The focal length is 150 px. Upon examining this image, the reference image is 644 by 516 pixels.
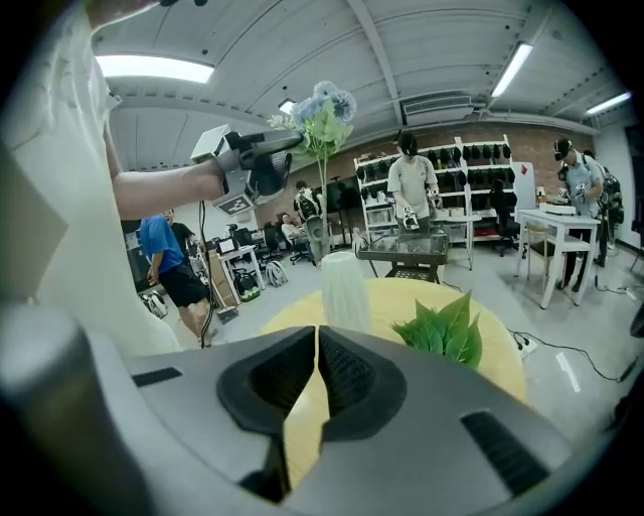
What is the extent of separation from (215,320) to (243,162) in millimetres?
2266

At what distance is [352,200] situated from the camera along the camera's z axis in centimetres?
338.5

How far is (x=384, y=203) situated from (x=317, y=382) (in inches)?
122.49

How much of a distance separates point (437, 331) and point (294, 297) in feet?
6.66

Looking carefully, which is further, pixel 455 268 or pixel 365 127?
pixel 365 127

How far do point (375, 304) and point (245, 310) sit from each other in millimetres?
2017

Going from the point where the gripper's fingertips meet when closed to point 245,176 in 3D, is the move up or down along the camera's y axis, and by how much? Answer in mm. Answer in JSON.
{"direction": "up", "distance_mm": 168}

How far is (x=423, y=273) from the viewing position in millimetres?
1222

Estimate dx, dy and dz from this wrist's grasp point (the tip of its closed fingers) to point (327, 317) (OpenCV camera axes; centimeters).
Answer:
(1.7, 4.3, 10.5)

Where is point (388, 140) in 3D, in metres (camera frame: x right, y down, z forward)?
(1.533, -2.497, 2.795)

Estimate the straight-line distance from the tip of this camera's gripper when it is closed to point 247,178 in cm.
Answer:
22.1

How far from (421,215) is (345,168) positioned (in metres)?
2.67

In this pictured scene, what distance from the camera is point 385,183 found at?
2.67m

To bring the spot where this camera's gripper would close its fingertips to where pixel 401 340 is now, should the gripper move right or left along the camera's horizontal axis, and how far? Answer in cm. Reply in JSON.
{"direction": "right", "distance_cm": 18.1}

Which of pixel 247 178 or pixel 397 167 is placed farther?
pixel 397 167

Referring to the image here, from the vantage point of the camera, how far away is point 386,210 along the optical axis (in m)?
2.82

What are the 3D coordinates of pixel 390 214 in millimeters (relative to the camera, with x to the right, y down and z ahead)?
(1391, -748, 2804)

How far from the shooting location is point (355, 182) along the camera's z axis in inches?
125.04

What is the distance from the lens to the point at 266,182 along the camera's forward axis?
24.8 centimetres

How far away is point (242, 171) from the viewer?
20.5cm

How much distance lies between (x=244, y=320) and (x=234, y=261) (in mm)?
2629

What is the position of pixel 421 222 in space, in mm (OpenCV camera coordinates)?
(1135, -336, 1519)

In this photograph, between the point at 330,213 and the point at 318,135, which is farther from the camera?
the point at 330,213

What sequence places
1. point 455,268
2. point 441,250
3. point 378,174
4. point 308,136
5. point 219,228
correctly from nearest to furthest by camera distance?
point 308,136
point 441,250
point 455,268
point 378,174
point 219,228

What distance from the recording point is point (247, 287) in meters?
2.12

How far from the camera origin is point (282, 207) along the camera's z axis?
4880mm

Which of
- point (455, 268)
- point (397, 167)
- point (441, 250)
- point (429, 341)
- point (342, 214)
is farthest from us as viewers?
point (342, 214)
